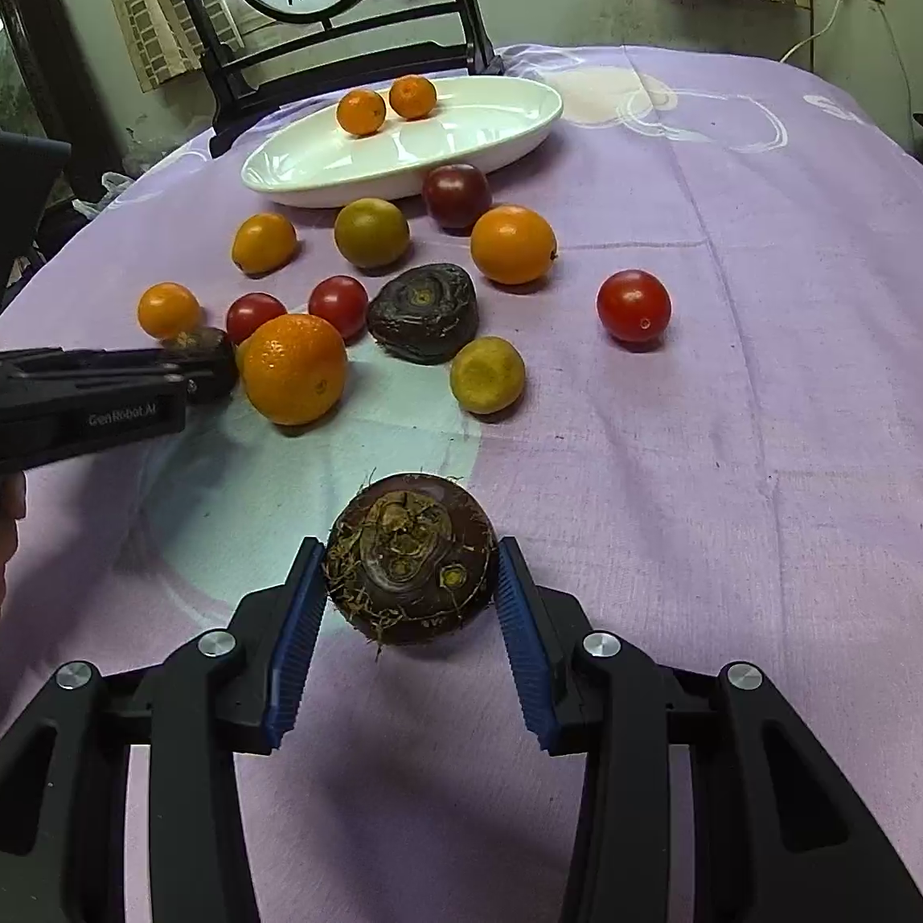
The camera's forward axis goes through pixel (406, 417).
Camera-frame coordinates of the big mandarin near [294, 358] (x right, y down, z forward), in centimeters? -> (-4.2, -2.4, 17.4)
